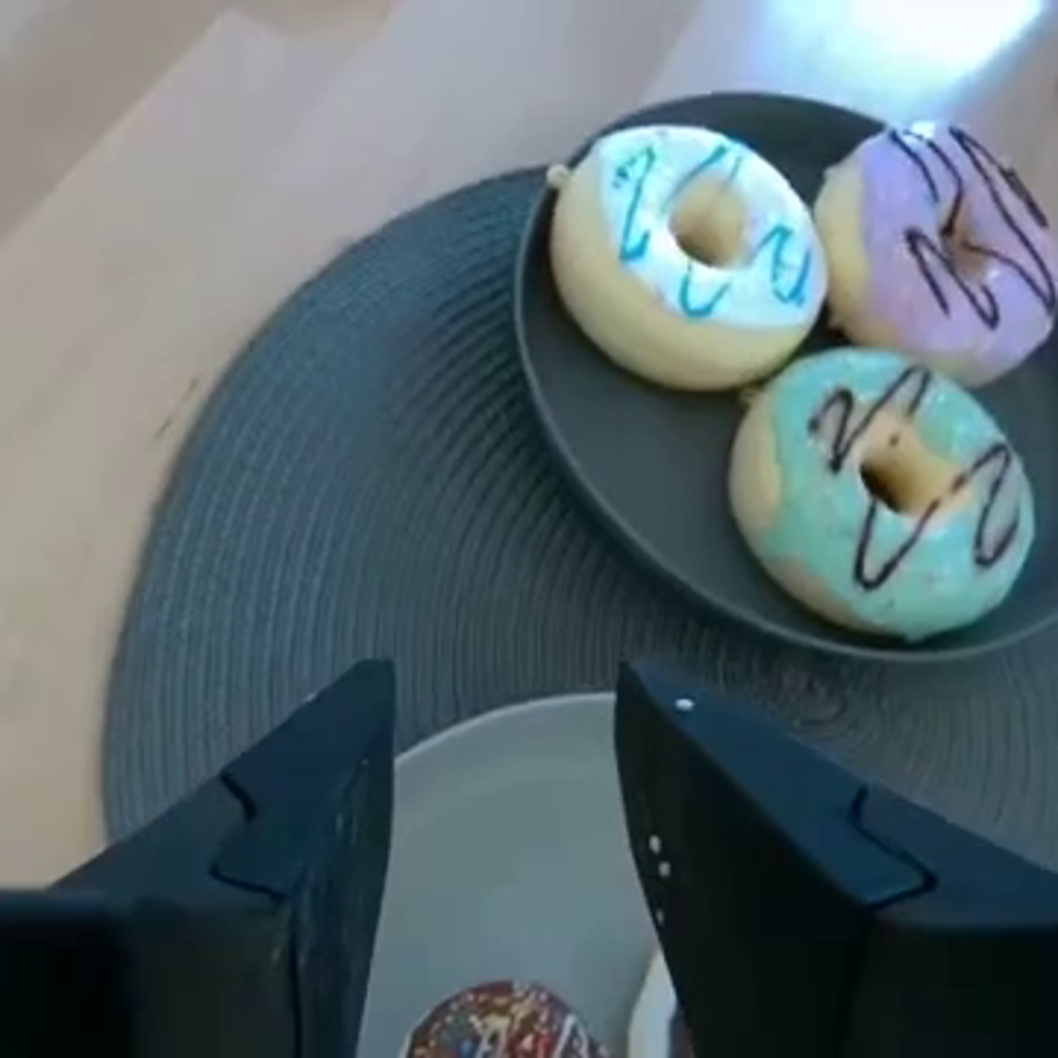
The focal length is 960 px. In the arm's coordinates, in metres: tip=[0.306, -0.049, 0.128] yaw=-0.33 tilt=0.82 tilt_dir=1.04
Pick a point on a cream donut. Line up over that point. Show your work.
Cream donut: pixel (697, 318)
Where the gripper would land: (320, 852)
Gap right in the image: about 0.093 m
Gap up in the image: about 0.135 m
Image right, in the arm's axes = (cos(yaw), sin(yaw)) = (cos(-0.33), sin(-0.33)) = (0.946, -0.324)
Image up, in the arm's axes = (-sin(yaw), cos(yaw)) = (0.324, 0.946)
Move = gap right * image right + gap up * image up = 0.093 * (0.946, -0.324) + 0.135 * (0.324, 0.946) = (0.132, 0.098) m
Target = tip + move = (0.306, -0.049) + (0.132, 0.098) = (0.438, 0.049) m
Length of the move = sqrt(0.132^2 + 0.098^2) = 0.164 m
Already lined up (within 0.02 m)? 0.164 >= 0.02, so no
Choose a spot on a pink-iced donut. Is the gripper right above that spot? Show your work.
Pink-iced donut: pixel (927, 216)
Where the gripper would land: (320, 852)
Gap right in the image: about 0.165 m
Gap up in the image: about 0.174 m
Image right, in the arm's axes = (cos(yaw), sin(yaw)) = (cos(-0.33), sin(-0.33)) = (0.946, -0.324)
Image up, in the arm's axes = (-sin(yaw), cos(yaw)) = (0.324, 0.946)
Move = gap right * image right + gap up * image up = 0.165 * (0.946, -0.324) + 0.174 * (0.324, 0.946) = (0.212, 0.111) m
Target = tip + move = (0.306, -0.049) + (0.212, 0.111) = (0.518, 0.062) m
Length of the move = sqrt(0.212^2 + 0.111^2) = 0.239 m
Lined up (within 0.02 m)? 0.239 >= 0.02, so no
